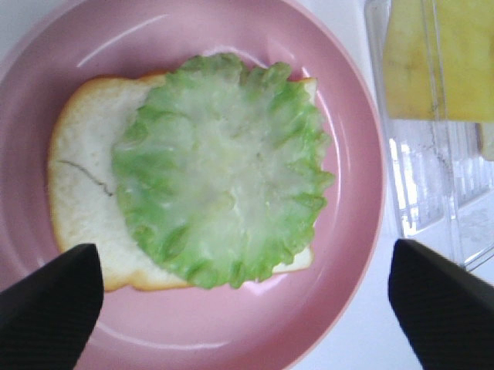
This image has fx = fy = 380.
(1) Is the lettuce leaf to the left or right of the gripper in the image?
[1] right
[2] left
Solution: 2
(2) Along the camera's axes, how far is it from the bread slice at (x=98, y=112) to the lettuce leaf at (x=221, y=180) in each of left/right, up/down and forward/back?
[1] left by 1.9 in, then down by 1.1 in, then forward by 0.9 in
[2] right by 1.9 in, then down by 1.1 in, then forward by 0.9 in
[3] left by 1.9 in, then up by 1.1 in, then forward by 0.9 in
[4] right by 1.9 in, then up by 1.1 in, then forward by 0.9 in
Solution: 2
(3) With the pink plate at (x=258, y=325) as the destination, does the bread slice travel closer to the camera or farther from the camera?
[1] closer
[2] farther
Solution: 2
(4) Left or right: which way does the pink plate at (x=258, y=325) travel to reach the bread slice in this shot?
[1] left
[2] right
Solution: 1
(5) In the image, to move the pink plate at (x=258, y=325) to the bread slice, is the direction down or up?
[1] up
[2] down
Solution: 1
